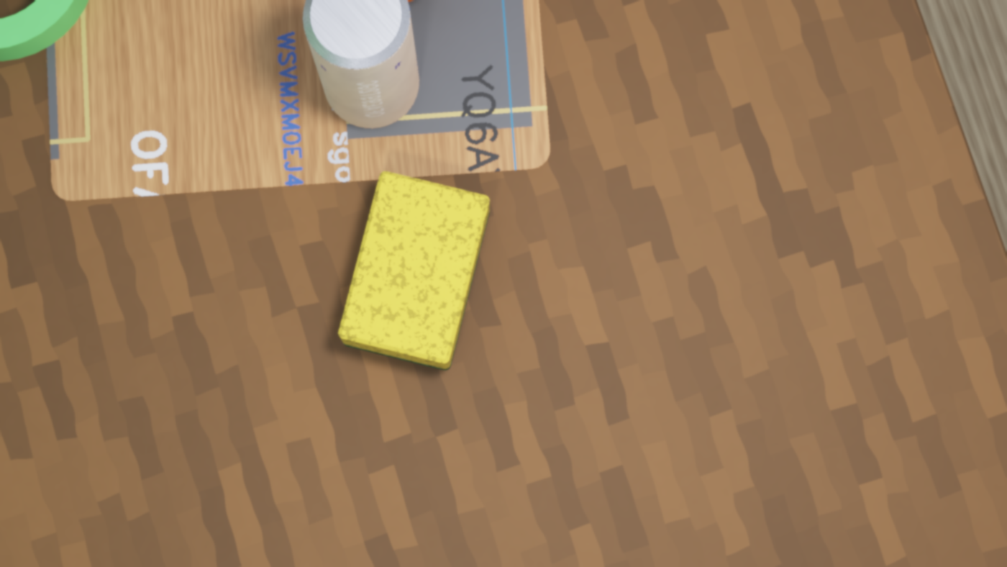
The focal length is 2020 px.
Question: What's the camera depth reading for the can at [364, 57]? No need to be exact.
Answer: approximately 994 mm

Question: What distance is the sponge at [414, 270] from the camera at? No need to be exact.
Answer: approximately 1077 mm

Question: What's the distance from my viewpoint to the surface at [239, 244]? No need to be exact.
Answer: approximately 1116 mm

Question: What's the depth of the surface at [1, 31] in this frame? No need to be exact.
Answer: approximately 1108 mm

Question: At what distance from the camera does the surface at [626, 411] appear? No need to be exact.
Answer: approximately 1102 mm

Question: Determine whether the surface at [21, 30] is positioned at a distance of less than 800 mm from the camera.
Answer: no

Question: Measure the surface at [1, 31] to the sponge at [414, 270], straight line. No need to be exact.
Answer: approximately 264 mm

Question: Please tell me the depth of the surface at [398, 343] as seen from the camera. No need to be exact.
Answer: approximately 1071 mm

